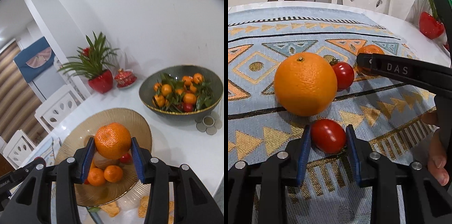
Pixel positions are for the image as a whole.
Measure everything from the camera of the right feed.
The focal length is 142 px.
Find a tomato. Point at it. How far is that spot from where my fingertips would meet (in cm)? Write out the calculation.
Where the fingertips would meet: pixel (327, 131), depth ≈ 13.1 cm
Tomato: pixel (328, 136), depth ≈ 11.0 cm
Ahead = object depth − fingertip depth = 11.0 − 13.1 = -2.1 cm
Right of the fingertips ≈ 0.1 cm
Down from the fingertips ≈ -0.1 cm
Total distance = √(ahead² + right² + down²) = √((-2.1)² + 0.1² + (-0.1)²) = 2.1 cm
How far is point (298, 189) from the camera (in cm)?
9.4
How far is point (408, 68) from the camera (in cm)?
9.4
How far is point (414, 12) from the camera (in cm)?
59.3
